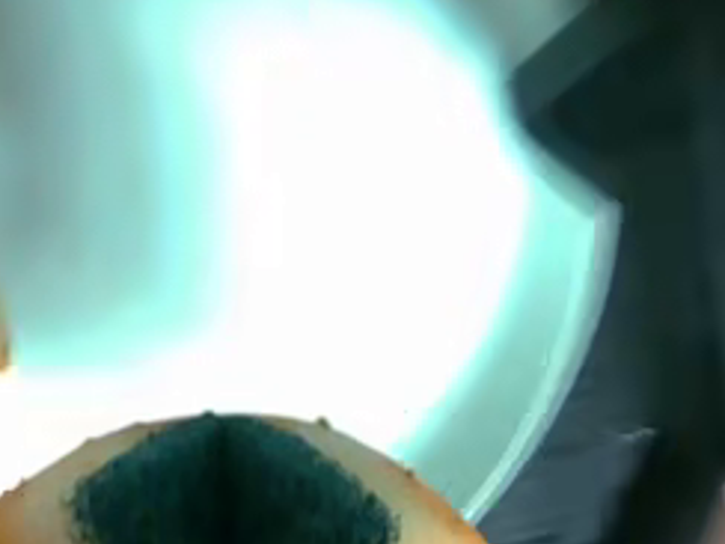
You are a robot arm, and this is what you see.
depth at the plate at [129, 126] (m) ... 0.188
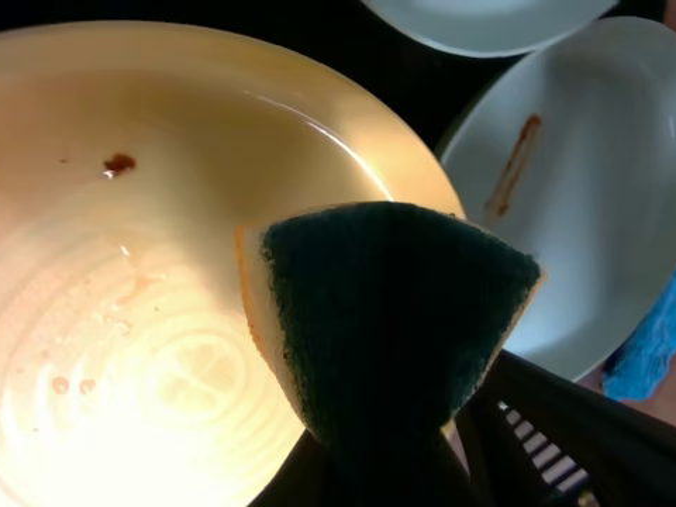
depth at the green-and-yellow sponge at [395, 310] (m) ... 0.068
